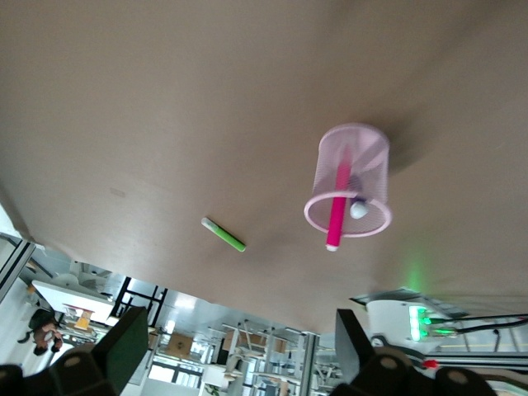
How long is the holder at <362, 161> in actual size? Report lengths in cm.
Approximately 12.5 centimetres.
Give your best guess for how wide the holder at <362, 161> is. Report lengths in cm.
Best guess: 7.2 centimetres.
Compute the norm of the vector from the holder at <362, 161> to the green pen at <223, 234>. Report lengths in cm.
Straight line: 37.6 centimetres.
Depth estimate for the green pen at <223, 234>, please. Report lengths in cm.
It's 63.2 centimetres away.
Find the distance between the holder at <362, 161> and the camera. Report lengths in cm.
Around 32.2 centimetres.
